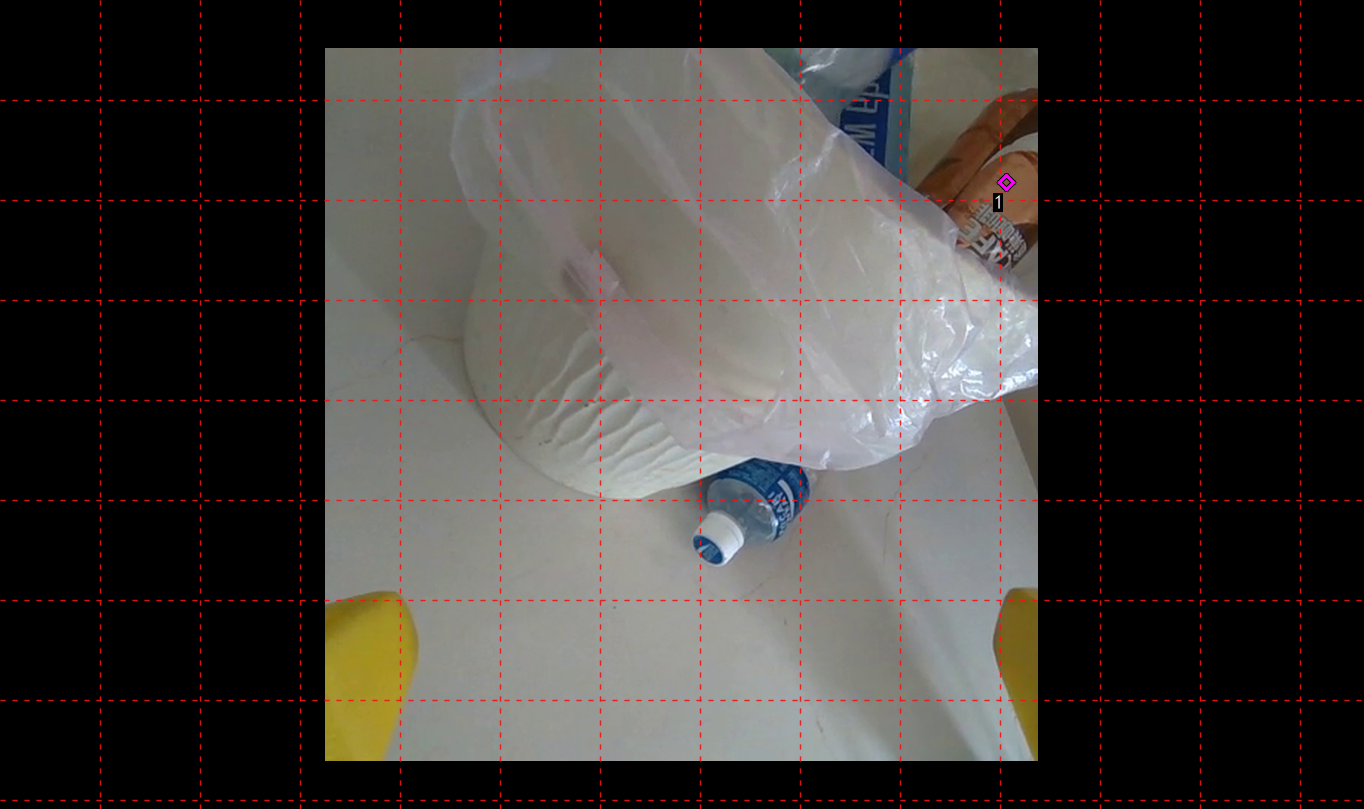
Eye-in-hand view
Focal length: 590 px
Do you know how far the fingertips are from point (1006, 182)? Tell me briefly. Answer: Approximately 9.5 inches.
